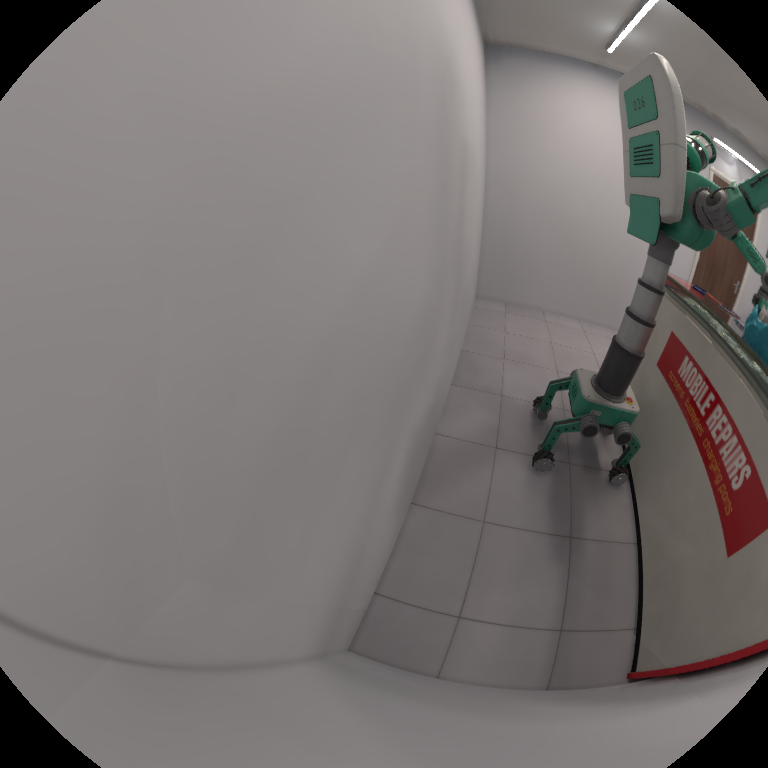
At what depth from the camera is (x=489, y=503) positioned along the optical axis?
1081 millimetres

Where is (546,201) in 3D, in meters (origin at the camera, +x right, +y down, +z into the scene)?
(1.411, -1.585, 1.863)

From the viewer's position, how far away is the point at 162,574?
0.101 meters

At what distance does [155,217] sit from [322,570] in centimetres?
41.3

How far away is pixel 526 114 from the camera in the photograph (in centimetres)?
141.9

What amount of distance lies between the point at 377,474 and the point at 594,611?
3.536 feet

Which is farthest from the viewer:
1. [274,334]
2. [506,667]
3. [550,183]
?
[550,183]

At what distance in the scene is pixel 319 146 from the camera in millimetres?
153

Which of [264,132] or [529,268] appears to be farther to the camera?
[529,268]

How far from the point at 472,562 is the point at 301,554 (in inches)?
35.07

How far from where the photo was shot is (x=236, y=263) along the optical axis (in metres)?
0.129

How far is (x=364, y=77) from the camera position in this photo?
158mm

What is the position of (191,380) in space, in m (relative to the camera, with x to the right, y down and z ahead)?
(-0.094, -0.002, 0.119)

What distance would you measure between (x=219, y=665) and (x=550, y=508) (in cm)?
127.4

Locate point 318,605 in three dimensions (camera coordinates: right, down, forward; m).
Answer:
(-0.100, 0.339, 0.341)

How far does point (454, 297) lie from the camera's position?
1.034 meters

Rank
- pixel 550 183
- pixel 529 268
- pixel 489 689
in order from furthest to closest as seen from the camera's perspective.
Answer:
pixel 529 268, pixel 550 183, pixel 489 689

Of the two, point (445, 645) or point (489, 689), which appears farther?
point (445, 645)

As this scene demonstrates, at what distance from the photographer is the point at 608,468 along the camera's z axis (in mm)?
1124

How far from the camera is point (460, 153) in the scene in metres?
0.665

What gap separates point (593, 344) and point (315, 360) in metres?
2.634

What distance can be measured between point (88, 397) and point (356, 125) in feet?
0.900

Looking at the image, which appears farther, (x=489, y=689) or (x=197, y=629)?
(x=489, y=689)
